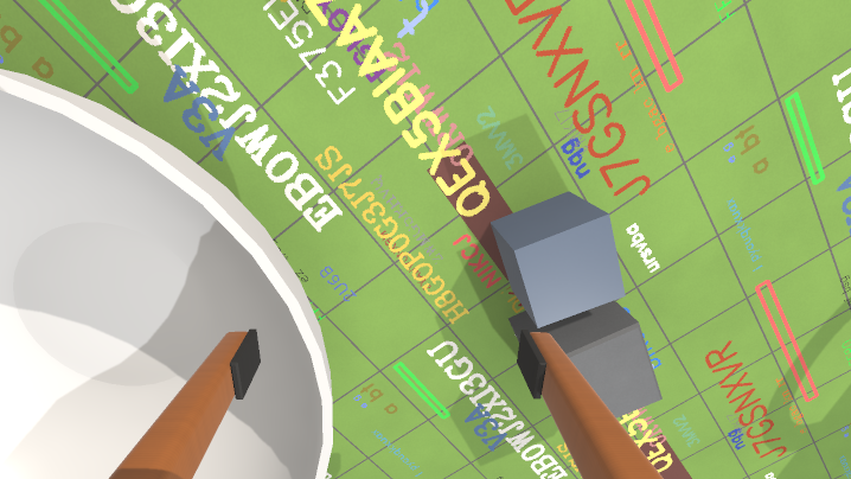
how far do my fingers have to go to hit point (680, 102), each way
Right: 4.3 inches; up: 2.0 inches; forward: 3.5 inches
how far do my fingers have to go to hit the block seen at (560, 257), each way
Right: 2.3 inches; up: 0.1 inches; forward: 2.1 inches
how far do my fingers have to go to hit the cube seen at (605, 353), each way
Right: 3.1 inches; down: 1.3 inches; forward: 1.9 inches
